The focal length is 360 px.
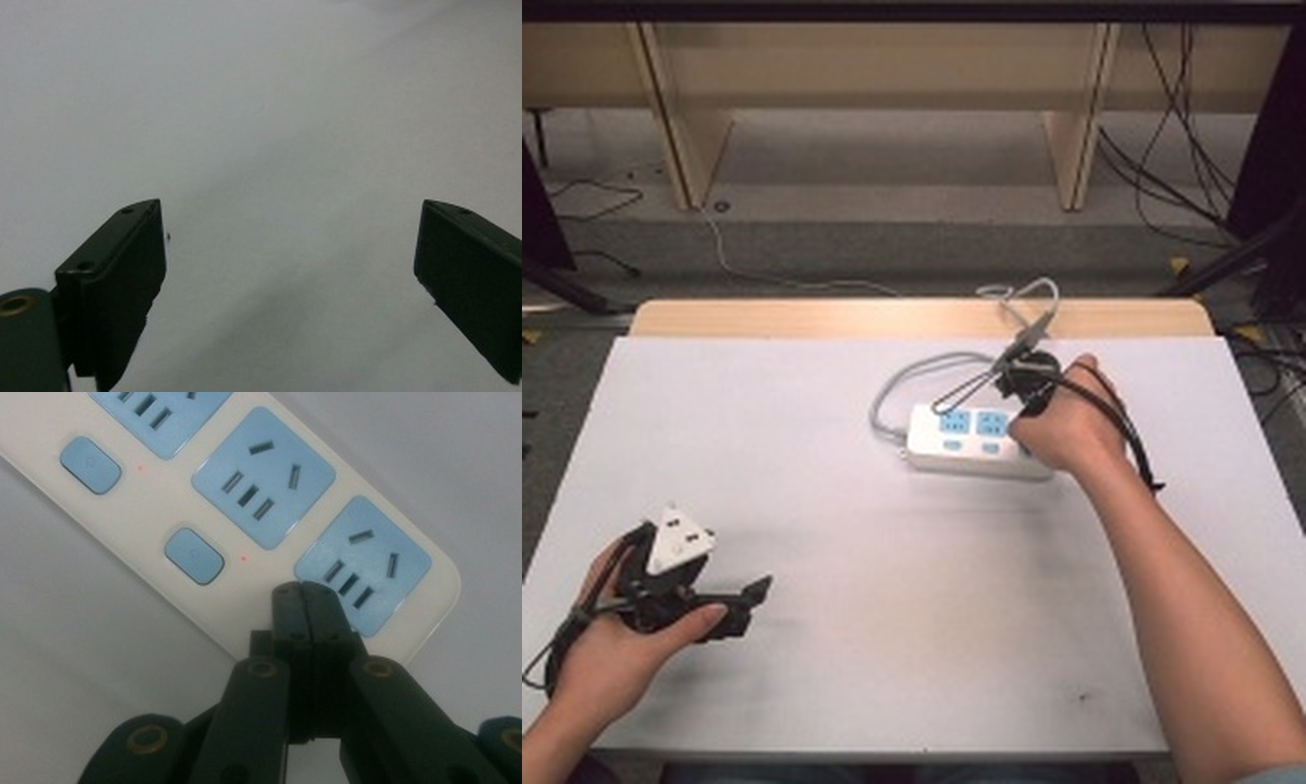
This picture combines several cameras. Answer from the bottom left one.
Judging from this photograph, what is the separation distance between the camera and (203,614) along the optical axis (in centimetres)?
10.9

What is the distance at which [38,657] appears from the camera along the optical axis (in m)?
0.134

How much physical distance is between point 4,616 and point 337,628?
0.126 meters

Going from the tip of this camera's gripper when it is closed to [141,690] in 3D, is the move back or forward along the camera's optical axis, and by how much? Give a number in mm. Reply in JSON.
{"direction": "forward", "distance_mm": 24}

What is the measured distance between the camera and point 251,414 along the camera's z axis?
111mm

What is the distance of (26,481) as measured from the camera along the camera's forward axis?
13.5 cm

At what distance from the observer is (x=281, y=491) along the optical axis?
4.35 inches

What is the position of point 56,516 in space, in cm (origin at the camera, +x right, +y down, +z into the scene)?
(-7.8, -2.7, 13.5)

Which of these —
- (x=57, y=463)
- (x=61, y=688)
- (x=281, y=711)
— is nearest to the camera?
(x=281, y=711)

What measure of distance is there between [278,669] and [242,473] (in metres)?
0.065

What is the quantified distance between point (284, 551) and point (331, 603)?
0.030 metres

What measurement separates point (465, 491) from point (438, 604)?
0.063 m

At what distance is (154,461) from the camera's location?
0.109m

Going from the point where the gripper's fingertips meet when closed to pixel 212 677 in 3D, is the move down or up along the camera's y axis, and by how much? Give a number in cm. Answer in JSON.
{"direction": "down", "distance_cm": 2.6}

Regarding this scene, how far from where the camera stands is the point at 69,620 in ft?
0.443

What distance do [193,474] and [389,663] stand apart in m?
0.078

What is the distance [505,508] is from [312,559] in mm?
97

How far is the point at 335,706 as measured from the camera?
0.080 metres

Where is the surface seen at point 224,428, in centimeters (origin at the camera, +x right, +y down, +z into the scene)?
(-1.1, -4.9, 11.0)

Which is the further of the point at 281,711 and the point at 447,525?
the point at 447,525

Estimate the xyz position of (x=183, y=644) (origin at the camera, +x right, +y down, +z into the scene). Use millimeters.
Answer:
(-30, 22, 138)

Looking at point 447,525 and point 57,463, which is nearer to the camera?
point 57,463

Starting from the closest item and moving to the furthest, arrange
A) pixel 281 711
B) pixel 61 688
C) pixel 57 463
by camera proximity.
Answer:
1. pixel 281 711
2. pixel 57 463
3. pixel 61 688

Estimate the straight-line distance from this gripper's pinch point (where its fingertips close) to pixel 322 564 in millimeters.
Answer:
18

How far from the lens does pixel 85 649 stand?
135mm

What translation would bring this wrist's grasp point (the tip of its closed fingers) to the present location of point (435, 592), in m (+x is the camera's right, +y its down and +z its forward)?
(0.045, -0.007, 0.001)

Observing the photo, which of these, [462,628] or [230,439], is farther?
[462,628]
